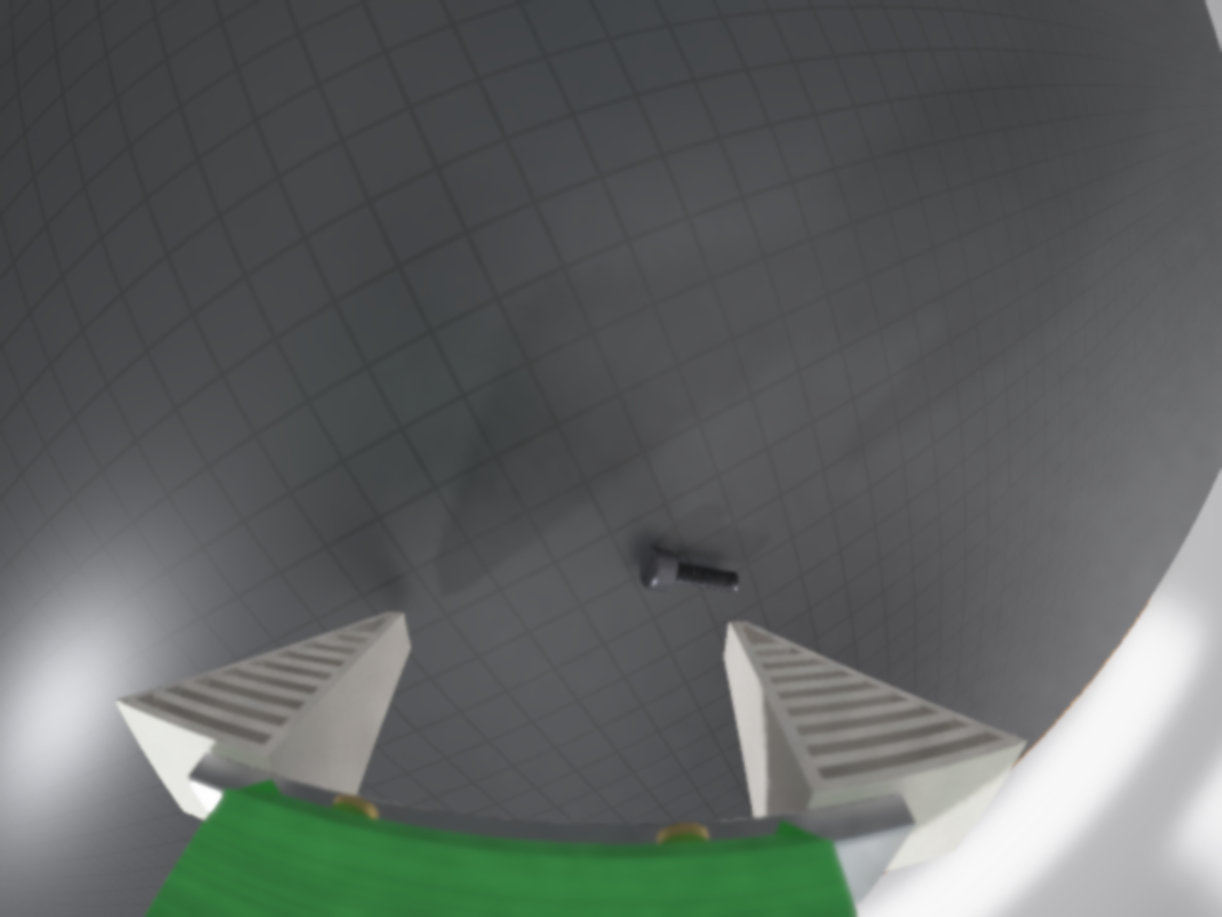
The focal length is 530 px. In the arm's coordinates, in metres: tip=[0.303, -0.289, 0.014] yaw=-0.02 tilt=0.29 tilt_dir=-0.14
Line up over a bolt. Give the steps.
Bolt: at (667, 572)
Spot straight below the gripper: (547, 595)
Offset right in the picture ≈ 0.024 m
Offset up in the picture ≈ 0.007 m
Picture right, in the arm's axes = (cos(yaw), sin(yaw)) = (cos(-0.02), sin(-0.02)) = (1.000, -0.020)
Picture up, in the arm's axes = (-sin(yaw), cos(yaw)) = (0.020, 1.000)
Move = offset right × picture right + offset up × picture up = 0.024 × (1.000, -0.020) + 0.007 × (0.020, 1.000) = (0.024, 0.007) m
Goal = tip + move = (0.303, -0.289) + (0.024, 0.007) = (0.327, -0.282) m
Distance to move = √(0.024² + 0.007²) = 0.025 m
Lined up to begin with (within 0.02 m)? 0.025 ≥ 0.02, so no
